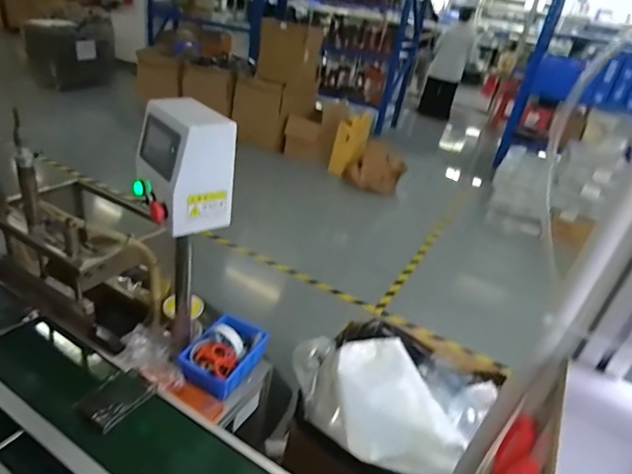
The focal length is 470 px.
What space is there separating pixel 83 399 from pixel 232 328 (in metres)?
0.382

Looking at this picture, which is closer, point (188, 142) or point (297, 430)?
point (188, 142)

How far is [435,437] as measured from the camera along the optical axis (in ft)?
3.580

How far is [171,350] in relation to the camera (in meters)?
1.044

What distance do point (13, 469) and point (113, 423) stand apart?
164 millimetres

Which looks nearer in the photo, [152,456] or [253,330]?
[152,456]

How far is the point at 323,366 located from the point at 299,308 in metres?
1.387

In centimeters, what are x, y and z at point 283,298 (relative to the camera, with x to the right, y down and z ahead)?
(-20.2, 36.0, 271.6)

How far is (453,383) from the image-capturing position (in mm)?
1406

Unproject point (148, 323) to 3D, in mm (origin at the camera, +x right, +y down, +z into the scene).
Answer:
(-405, 209, 1079)

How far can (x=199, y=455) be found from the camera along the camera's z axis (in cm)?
97.1

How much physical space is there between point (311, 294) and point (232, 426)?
1631 millimetres

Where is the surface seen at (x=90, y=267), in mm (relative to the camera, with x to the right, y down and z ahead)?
(-442, 59, 863)

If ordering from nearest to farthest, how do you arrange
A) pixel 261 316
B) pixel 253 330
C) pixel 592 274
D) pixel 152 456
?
pixel 592 274 < pixel 152 456 < pixel 253 330 < pixel 261 316

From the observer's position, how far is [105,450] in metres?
0.884

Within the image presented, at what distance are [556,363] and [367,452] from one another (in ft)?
2.177

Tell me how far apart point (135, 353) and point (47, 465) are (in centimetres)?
29.7

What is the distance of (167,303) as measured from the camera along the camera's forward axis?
1082mm

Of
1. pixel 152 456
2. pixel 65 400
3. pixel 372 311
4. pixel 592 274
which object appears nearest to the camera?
pixel 592 274

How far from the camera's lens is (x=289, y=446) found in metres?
1.213

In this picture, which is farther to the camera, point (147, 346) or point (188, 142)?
point (147, 346)

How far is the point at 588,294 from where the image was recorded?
500mm

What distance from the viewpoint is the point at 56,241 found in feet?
2.979
